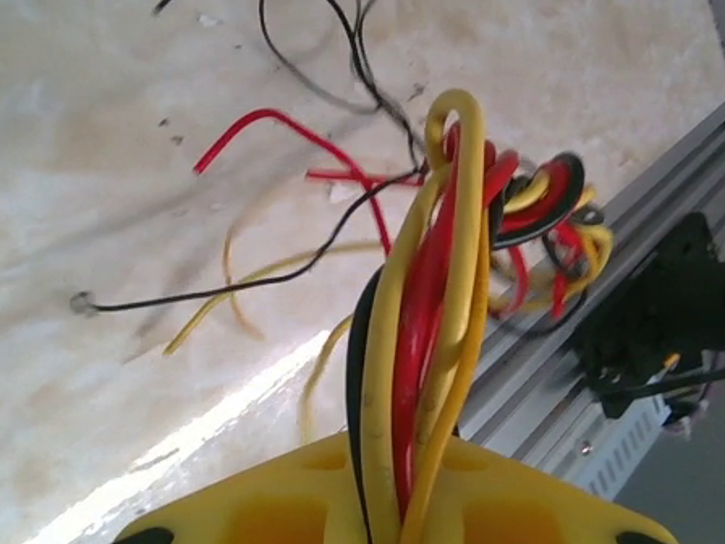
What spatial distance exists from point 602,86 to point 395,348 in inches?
17.25

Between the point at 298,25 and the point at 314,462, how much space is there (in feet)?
0.853

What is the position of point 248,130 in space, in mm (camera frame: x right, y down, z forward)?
(-51, -63, 283)

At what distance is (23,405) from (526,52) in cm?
33.8

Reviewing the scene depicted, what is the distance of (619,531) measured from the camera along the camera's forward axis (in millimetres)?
65

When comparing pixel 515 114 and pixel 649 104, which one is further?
pixel 649 104

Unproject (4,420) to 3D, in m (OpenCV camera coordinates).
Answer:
(-0.124, 0.051, 0.227)

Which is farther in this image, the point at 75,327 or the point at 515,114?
the point at 515,114

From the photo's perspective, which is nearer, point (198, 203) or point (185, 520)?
point (185, 520)

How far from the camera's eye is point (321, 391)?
0.302m

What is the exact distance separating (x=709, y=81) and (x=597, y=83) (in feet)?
0.595

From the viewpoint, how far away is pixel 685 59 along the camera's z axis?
20.58 inches

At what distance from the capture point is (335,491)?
0.074 meters

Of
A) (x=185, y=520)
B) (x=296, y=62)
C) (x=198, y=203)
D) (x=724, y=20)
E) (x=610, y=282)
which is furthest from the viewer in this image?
(x=724, y=20)

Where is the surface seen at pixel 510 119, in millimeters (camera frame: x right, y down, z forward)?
(92, -95, 386)

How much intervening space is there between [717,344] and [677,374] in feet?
0.214

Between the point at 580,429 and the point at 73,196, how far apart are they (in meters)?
0.333

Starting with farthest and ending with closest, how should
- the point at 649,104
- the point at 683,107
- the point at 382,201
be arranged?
the point at 683,107, the point at 649,104, the point at 382,201

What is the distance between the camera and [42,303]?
23.5 cm

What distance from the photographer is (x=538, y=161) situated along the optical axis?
0.401m

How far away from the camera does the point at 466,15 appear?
366mm

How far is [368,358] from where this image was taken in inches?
2.70

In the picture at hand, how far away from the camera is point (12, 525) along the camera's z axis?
229mm
